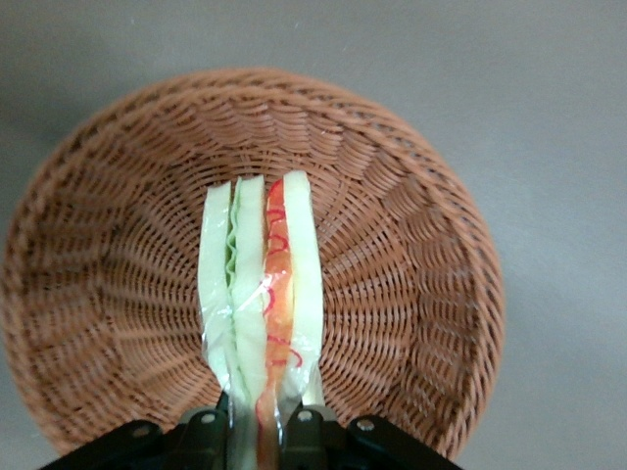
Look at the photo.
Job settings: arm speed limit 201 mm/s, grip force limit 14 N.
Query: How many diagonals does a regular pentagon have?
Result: A regular pentagon has five diagonals.
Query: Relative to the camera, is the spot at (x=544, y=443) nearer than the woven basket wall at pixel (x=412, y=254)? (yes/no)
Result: No
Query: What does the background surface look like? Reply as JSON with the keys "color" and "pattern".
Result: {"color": "grey", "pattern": "plain"}
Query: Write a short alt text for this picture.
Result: Gripper at a wrapped sandwich over a wicker basket
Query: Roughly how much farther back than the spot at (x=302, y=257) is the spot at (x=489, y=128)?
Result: 124 millimetres
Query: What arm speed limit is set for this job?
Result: The arm speed limit is set to 201 mm/s.
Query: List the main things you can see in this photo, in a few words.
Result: Wrapped sandwich, round woven basket, black gripper
